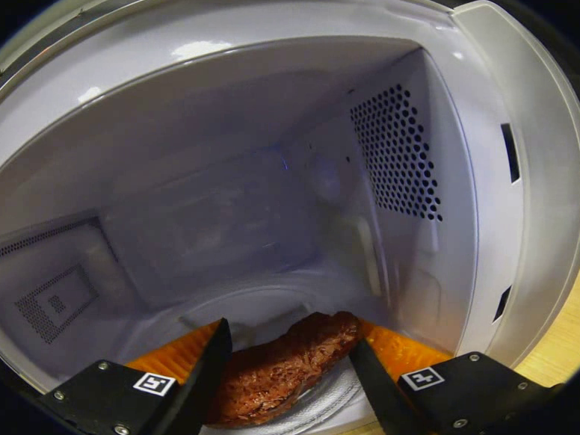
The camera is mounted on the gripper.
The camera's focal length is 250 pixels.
The surface at (163, 269): less than 120 mm from camera? Answer yes or no.
=> No.
Tell me the distance from the viewpoint to the surface at (402, 250). No need to be exact.
=> Roughly 117 mm.
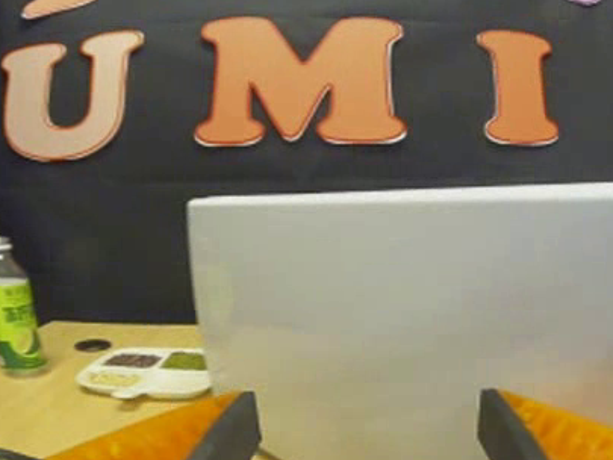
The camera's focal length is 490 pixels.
The surface at (84, 195): less than 360 mm from camera? Answer yes or no.
=> No.
Tell me the distance from the viewpoint to the surface at (232, 183). No need to be exact.
=> Roughly 848 mm.
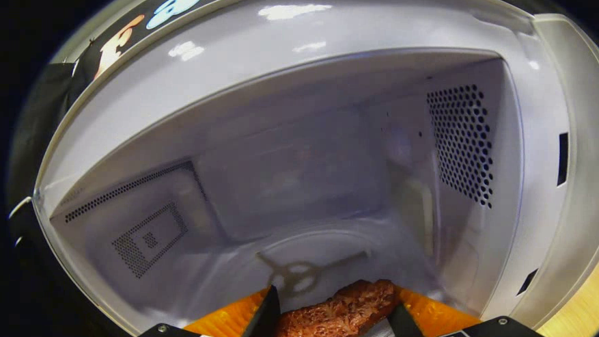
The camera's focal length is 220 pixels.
The surface at (194, 302): less than 300 mm from camera? Answer yes or no.
=> Yes.
Tell me the distance from the viewpoint to the surface at (279, 316). No need to be exact.
=> Roughly 111 mm.
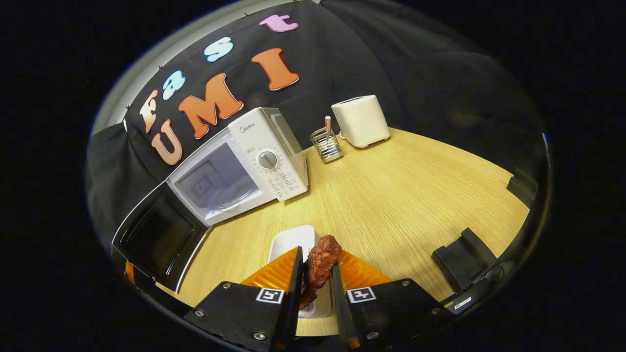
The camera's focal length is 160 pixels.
The surface at (390, 166): less than 200 mm from camera? Answer yes or no.
=> No.
Tell me the distance from the viewpoint to the surface at (205, 213). No need to be exact.
=> Roughly 447 mm.
